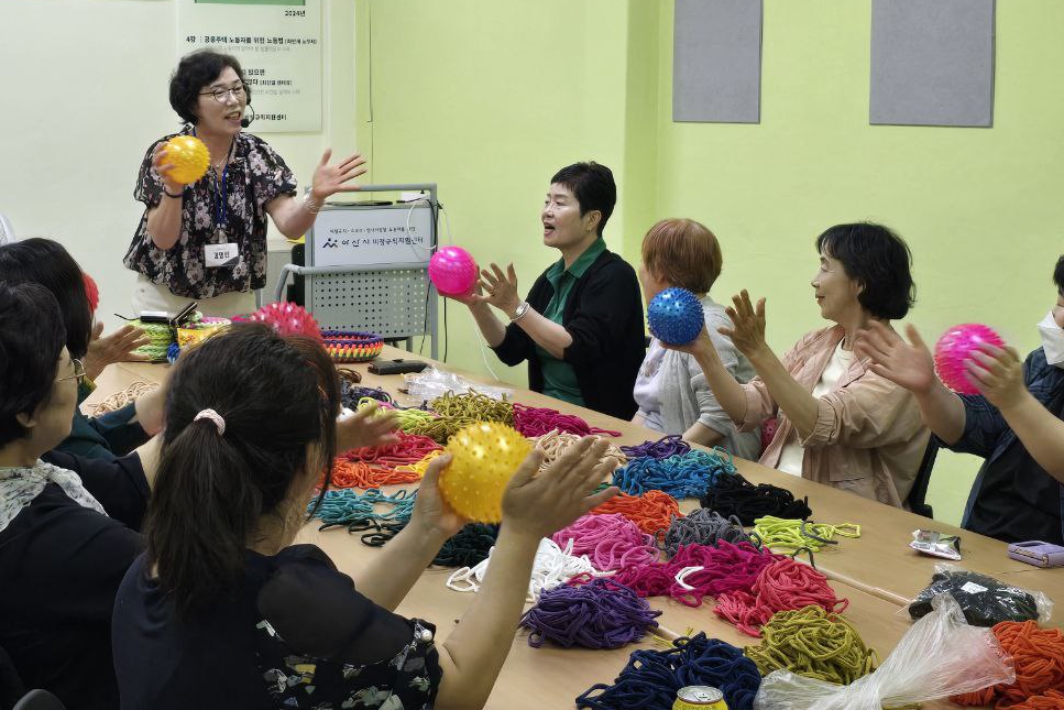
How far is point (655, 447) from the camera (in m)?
3.22
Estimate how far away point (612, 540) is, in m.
2.57
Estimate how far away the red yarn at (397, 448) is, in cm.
324.3
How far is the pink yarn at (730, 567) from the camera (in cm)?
243.9
